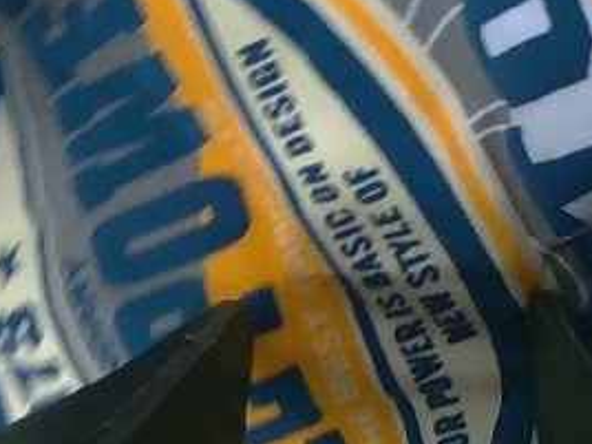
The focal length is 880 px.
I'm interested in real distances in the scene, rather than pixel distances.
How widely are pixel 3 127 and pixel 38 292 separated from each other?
0.106 ft

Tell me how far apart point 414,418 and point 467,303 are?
0.023 metres

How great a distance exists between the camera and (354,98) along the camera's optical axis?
0.135m

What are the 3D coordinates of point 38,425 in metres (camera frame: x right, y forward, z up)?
(-0.027, 0.097, -0.021)

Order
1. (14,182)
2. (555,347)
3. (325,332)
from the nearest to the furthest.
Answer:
(555,347) → (325,332) → (14,182)

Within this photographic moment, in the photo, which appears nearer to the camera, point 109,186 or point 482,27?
point 482,27

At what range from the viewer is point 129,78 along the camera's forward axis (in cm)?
15.3

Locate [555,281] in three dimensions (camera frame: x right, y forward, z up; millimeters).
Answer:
(40, 131, -9)

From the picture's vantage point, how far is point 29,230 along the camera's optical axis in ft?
0.573

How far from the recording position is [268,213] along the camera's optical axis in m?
0.147

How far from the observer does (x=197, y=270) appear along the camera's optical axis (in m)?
0.156

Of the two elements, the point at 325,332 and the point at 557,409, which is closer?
the point at 557,409

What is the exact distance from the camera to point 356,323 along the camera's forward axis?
0.146 metres

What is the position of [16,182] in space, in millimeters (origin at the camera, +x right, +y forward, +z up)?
(-52, 174, 8)

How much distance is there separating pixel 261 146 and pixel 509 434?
0.062 m

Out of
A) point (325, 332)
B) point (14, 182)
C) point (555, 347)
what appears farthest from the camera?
point (14, 182)

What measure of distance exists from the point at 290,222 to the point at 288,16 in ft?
0.108

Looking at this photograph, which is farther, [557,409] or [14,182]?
[14,182]

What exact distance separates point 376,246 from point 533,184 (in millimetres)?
28

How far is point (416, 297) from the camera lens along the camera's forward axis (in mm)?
140

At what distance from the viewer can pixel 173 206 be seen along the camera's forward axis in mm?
155

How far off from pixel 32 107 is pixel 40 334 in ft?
0.146

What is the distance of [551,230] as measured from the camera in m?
0.128
